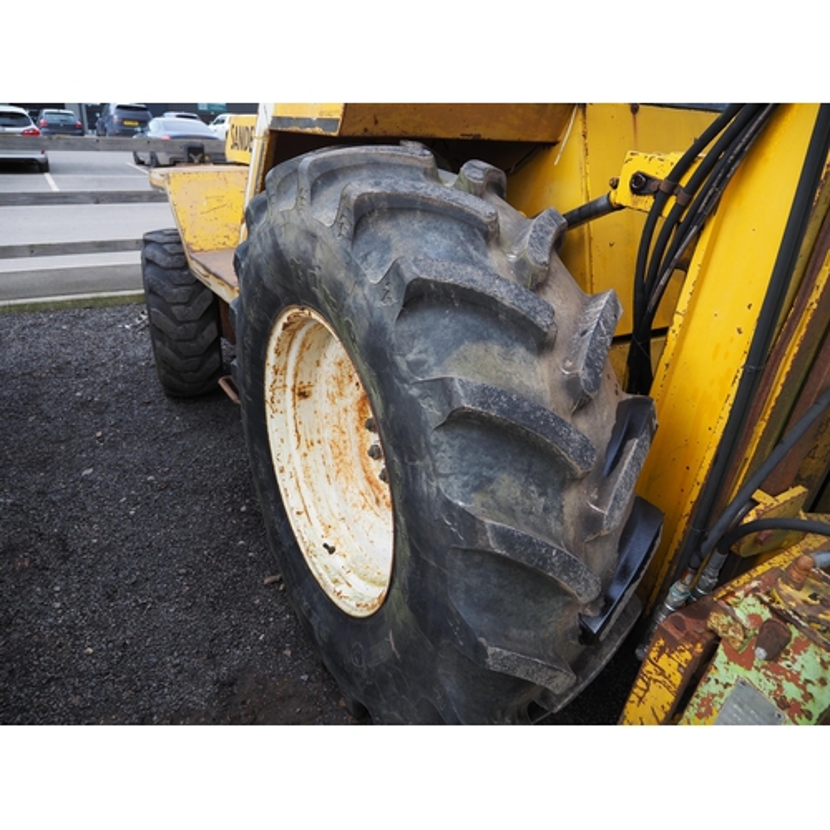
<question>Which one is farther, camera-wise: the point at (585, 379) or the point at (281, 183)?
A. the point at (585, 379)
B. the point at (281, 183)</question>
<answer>B</answer>
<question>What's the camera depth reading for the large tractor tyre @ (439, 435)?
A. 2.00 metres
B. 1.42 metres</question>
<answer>A</answer>
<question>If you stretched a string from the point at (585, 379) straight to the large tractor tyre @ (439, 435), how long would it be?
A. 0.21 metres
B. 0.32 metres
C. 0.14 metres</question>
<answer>B</answer>
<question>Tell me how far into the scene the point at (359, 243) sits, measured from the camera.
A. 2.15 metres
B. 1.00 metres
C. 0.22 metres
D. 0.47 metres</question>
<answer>A</answer>
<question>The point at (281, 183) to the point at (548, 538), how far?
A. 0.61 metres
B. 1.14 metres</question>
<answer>B</answer>
